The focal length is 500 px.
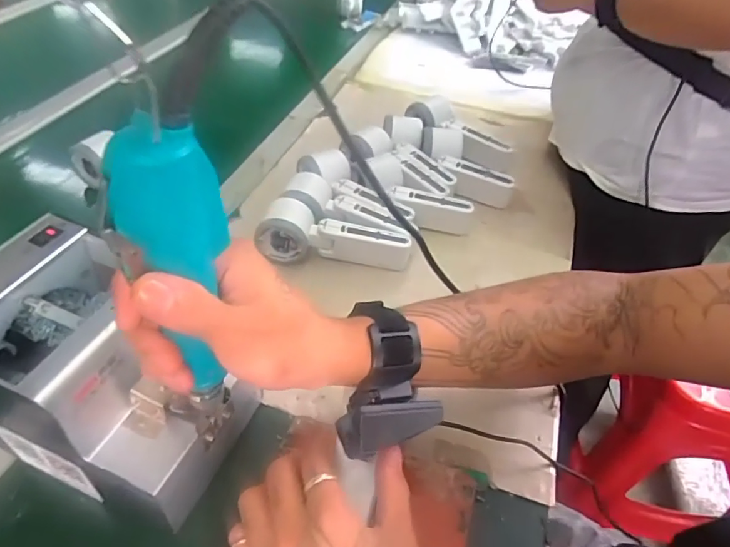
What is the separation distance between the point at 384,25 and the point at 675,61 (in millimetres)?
657

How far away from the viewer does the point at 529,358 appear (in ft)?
1.174

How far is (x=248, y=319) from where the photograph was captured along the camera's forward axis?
0.843 feet

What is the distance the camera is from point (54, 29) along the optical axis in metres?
1.355

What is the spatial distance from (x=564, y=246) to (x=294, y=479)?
443 millimetres

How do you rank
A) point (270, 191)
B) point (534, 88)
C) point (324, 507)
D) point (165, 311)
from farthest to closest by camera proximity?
point (534, 88), point (270, 191), point (324, 507), point (165, 311)

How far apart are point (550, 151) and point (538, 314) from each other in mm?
451

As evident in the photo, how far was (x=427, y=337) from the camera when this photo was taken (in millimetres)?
333

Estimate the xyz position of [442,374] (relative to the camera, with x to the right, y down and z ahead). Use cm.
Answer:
(5.3, 6.9, 34.5)

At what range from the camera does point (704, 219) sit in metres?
0.638

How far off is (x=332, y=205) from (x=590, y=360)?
0.325m

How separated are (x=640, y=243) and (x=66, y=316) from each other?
67.5cm

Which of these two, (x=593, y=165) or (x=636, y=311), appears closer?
(x=636, y=311)

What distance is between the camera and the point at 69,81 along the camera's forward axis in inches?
58.57

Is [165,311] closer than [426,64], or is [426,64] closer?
[165,311]

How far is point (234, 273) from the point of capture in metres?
0.269

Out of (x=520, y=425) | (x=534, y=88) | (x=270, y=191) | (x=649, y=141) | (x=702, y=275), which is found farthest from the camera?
(x=534, y=88)

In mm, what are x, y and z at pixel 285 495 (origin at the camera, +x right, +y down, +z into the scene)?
(-47, 131, 298)

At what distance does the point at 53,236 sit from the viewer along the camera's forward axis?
1.167 ft

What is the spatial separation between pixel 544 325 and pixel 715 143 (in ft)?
1.205

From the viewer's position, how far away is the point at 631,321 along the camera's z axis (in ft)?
1.158

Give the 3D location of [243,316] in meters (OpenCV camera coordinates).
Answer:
(-0.062, 0.022, 0.254)

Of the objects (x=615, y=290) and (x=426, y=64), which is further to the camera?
(x=426, y=64)
